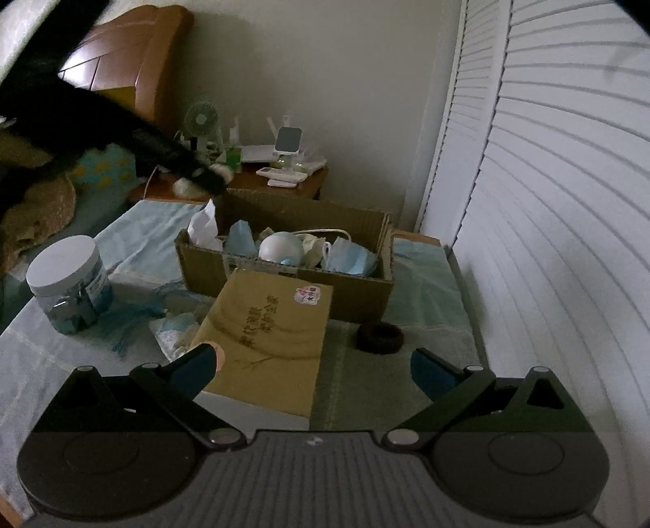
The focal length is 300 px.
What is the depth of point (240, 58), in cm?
77.4
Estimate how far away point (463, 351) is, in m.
0.284
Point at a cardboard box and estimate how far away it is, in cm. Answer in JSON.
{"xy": [267, 321], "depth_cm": 22.3}
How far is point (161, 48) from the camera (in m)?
0.645
